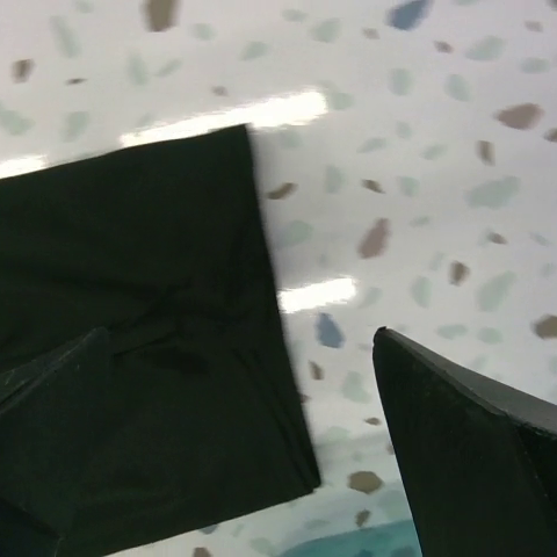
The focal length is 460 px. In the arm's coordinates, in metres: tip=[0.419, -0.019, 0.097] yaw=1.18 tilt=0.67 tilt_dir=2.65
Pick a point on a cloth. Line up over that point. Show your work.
Cloth: pixel (136, 243)
Spot straight below the gripper: (229, 286)
Gap right in the picture ≈ -0.045 m
Gap up in the picture ≈ 0.023 m
Picture right, in the arm's axes = (cos(yaw), sin(yaw)) = (cos(1.18), sin(1.18)) = (0.381, 0.925)
Picture up, in the arm's axes = (-sin(yaw), cos(yaw)) = (-0.925, 0.381)
Move = gap right * picture right + gap up * picture up = -0.045 * (0.381, 0.925) + 0.023 * (-0.925, 0.381) = (-0.038, -0.033) m
Target = tip + move = (0.419, -0.019) + (-0.038, -0.033) = (0.381, -0.052) m
Length of the move = sqrt((-0.038)^2 + (-0.033)^2) = 0.050 m
Lined up already (within 0.02 m)? 0.050 >= 0.02, so no
